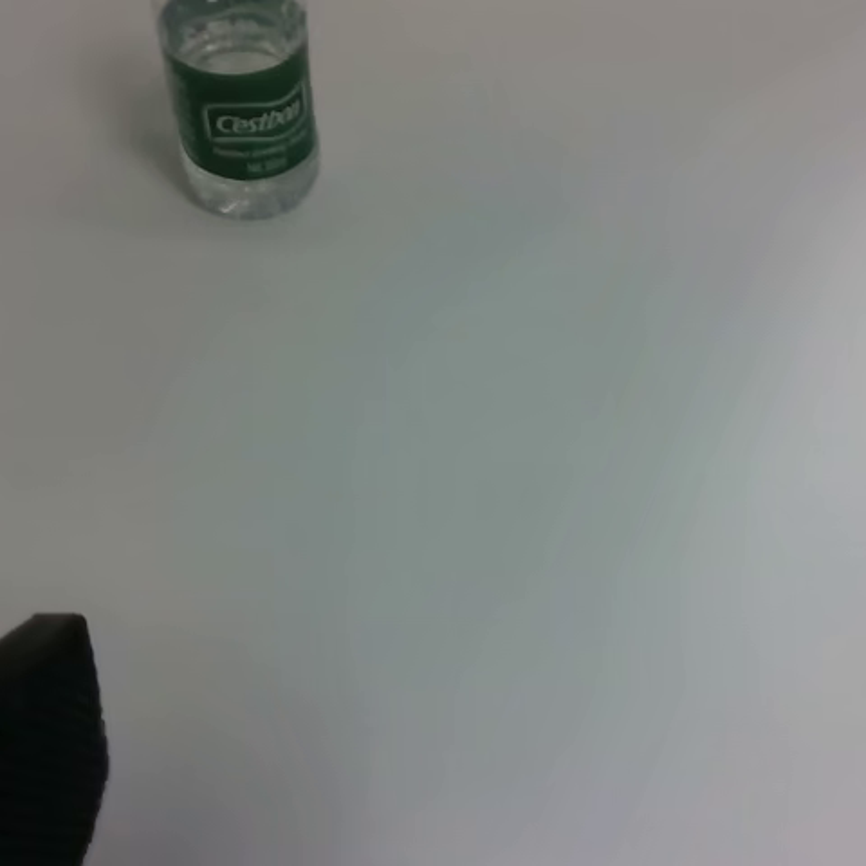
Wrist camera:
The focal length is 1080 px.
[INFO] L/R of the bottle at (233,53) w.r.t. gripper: left
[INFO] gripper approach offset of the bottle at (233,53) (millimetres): 314
